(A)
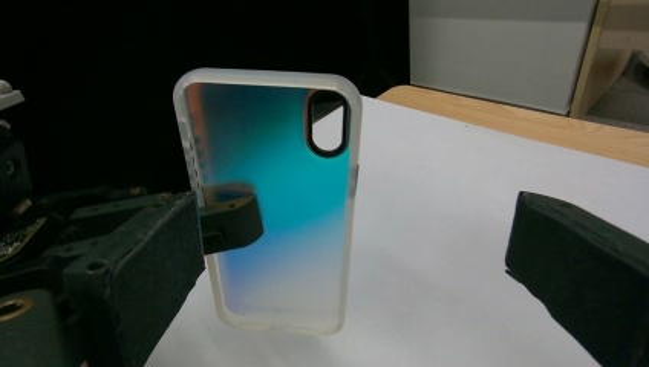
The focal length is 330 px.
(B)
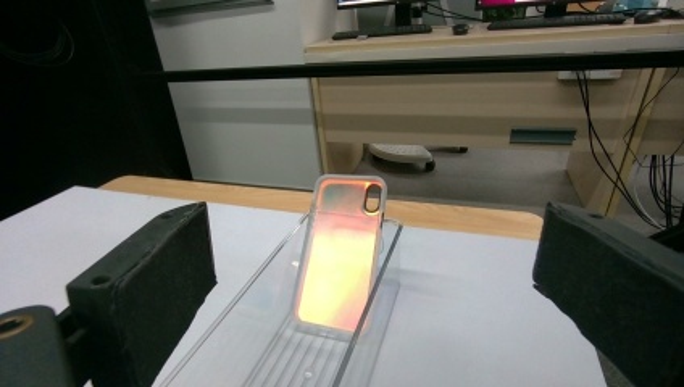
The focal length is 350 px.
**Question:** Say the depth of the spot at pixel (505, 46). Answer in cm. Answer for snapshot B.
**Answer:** 116.6 centimetres

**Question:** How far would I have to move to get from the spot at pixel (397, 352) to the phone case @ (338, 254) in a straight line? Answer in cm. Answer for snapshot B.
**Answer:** 9.8 centimetres

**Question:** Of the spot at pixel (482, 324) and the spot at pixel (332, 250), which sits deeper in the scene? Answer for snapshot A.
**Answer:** The spot at pixel (482, 324)

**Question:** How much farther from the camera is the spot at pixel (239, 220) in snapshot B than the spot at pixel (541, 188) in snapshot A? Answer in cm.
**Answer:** 18.2 centimetres

